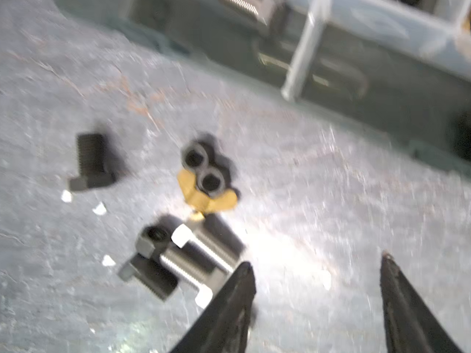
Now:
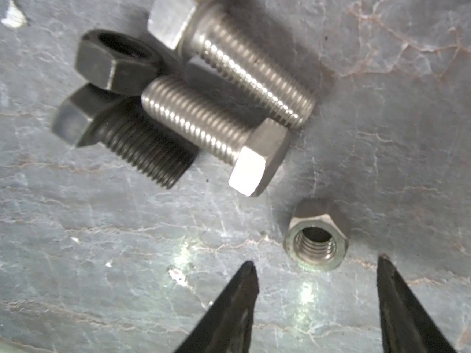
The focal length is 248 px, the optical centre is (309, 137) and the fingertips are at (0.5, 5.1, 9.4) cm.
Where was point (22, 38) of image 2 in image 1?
[101, 219]
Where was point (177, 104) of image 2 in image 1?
[176, 260]
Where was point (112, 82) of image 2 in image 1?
[150, 254]
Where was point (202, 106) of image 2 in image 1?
[188, 261]
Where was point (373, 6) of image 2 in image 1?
[265, 220]
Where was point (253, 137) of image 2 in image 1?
[209, 280]
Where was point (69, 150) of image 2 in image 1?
[109, 275]
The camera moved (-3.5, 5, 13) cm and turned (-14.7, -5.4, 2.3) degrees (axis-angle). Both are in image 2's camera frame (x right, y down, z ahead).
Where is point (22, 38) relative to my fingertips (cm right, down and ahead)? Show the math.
Same point in image 1: (101, 219)
Lens distortion: small
Corrected for the turn = (101, 219) rotated by (14.7, 5.4, -2.3) degrees = (149, 156)
Disparity in x = 149 − 22 = 127 px
Pixels from centre = 149 − 309 = -160 px
Depth = (focal length × move right − pixels from centre × move ahead) / disparity = (248 × (-3.5) − (-160) × 13) / 127 = (-868 − (-2080)) / 127 = 1212 / 127 = 9.5 cm
Right of the camera ≈ -11.1 cm
Down from the camera ≈ -3.5 cm
Offset = (right, down, depth) − fingertips = (-11.1, -3.5, 9.5) − (0.5, 5.1, 9.4) = (-11.6, -8.6, 0.1) cm
Between the fingers? no
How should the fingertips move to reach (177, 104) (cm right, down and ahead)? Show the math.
Same point in image 1: (176, 260)
Lens distortion: small, but non-square pixels can throw off triangulation
Estimated depth ≈ 8.3 cm
Right of the camera = (x − centre x) × depth / focal length = (177 − 309) × 8.3 / 248 = -4.4 cm
Down from the camera = (y − centre y) × depth / focal length = (104 − 137) × 8.3 / 248 = -1.1 cm
Offset = (right, down, depth) − fingertips = (-4.4, -1.1, 8.3) − (0.5, 5.1, 9.4) = (-4.9, -6.2, -1.1) cm
Between the fingers? no
